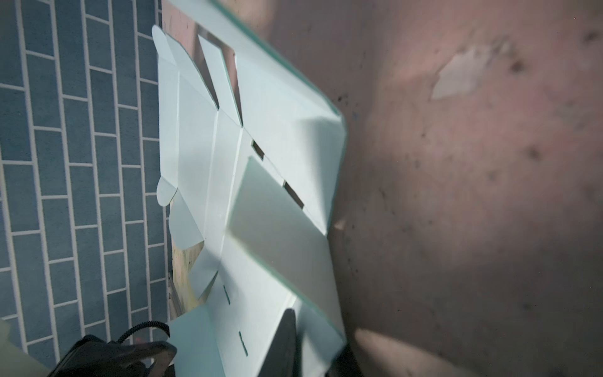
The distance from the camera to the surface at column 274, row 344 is 2.8 in.
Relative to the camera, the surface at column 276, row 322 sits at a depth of 5.0 in.
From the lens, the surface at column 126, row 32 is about 18.8 in away.
